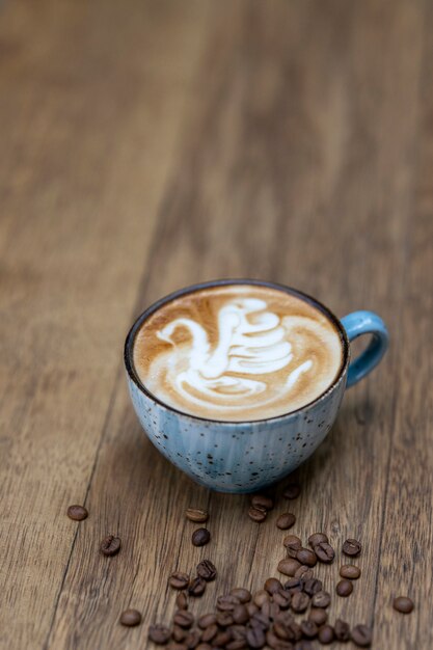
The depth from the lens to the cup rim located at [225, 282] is 638 millimetres.
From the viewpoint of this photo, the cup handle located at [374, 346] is 638 millimetres away.
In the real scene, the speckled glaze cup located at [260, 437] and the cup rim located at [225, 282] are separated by 101 millimetres, point to point.
